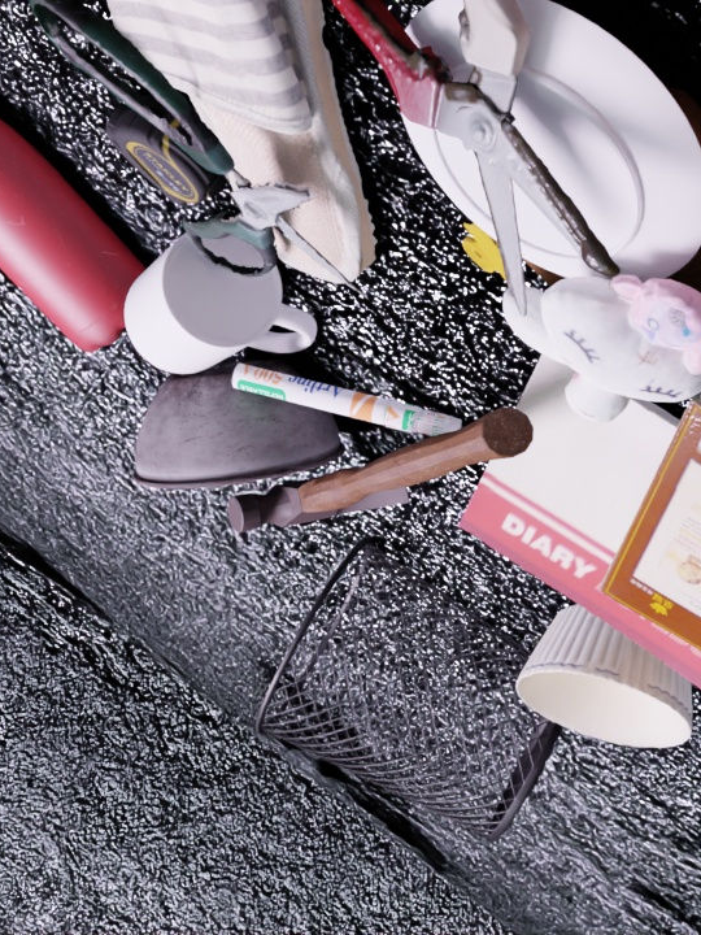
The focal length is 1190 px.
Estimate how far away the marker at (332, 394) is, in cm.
74.0
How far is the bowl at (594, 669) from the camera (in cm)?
78.6
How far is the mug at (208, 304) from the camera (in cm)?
74.0
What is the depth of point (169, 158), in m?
0.624
